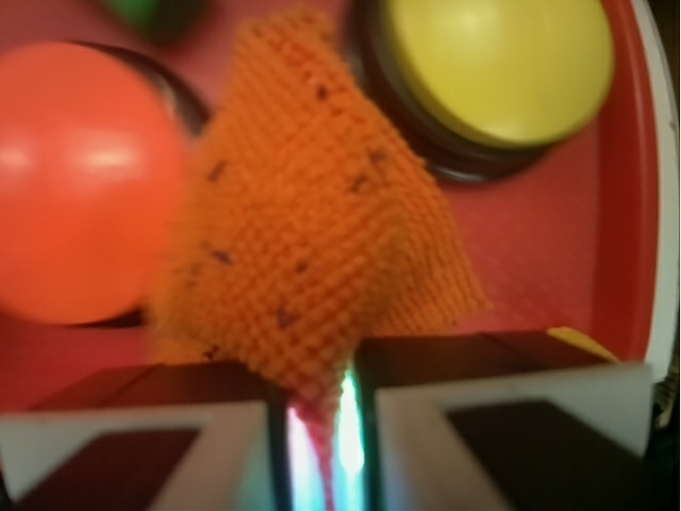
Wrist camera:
Query: What's the z-distance of pixel (567, 202) from the camera?
Options: 2.4 inches | 5.2 inches
Result: 5.2 inches
Query: What's the z-distance of pixel (89, 250) from the camera?
Options: 1.6 inches | 3.5 inches | 2.3 inches | 1.1 inches
Result: 3.5 inches
Query: What's the z-distance of pixel (623, 352) from the camera?
Options: 3.7 inches | 5.3 inches | 2.6 inches | 7.5 inches
Result: 5.3 inches
Query: What's the z-distance of pixel (535, 80) from the camera?
Options: 2.0 inches | 3.6 inches | 6.6 inches | 1.1 inches
Result: 3.6 inches
